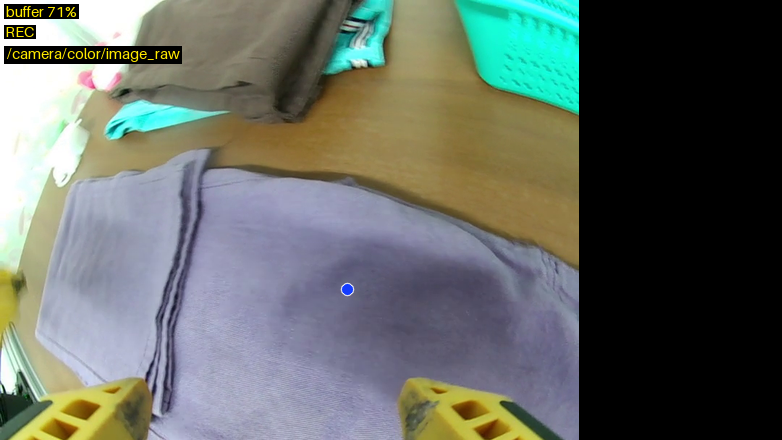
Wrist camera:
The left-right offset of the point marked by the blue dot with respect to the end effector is 35 mm to the right.
